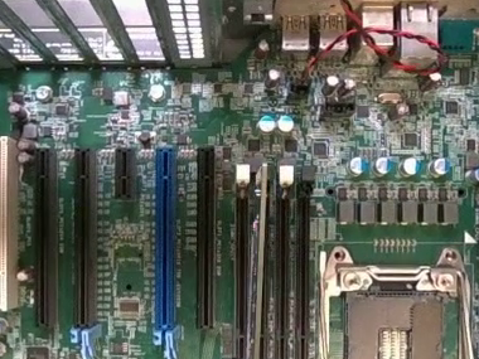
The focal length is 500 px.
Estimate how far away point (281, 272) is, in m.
0.25
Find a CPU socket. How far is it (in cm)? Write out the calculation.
Location: (391, 343)
Opposite edges: (322, 337), (470, 337)
Size in the image = 470 - 322 = 148 px
Real size ≈ 7.6 cm
Depth = focal length * real size / size in the image = 500 * 7.6 / 148 = 25.7 cm
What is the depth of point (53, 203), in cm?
24.8
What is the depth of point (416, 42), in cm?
22.0
